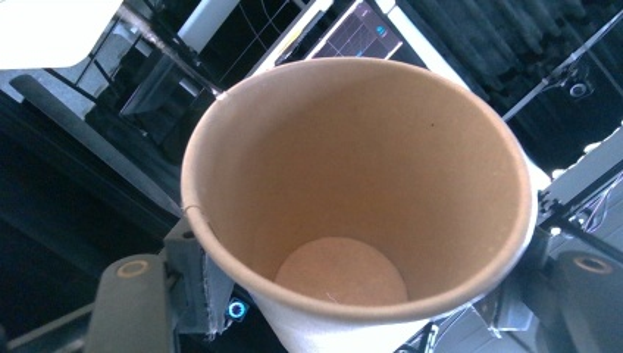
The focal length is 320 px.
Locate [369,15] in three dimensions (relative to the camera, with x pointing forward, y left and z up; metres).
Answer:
(1.551, -0.286, 0.783)

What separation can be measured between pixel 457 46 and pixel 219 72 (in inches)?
51.97

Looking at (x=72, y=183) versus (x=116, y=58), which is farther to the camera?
(x=116, y=58)

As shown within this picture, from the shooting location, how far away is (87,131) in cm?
120.6

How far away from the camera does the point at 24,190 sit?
105.8cm

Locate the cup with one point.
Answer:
(353,193)

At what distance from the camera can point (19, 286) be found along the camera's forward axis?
3.308 feet

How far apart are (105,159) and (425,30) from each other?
1.544m

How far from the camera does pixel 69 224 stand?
1.113 meters

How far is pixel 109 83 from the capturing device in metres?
1.668

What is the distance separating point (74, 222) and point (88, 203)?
7.9 cm

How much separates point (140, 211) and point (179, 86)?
0.732m

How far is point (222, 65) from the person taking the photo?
6.236 feet

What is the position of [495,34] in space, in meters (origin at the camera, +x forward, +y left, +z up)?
(1.513, -0.883, 0.676)

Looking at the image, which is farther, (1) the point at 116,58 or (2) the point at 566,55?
(1) the point at 116,58

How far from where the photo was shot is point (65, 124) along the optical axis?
1168 millimetres

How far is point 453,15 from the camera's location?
150.7 cm

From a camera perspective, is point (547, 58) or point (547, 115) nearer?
point (547, 58)
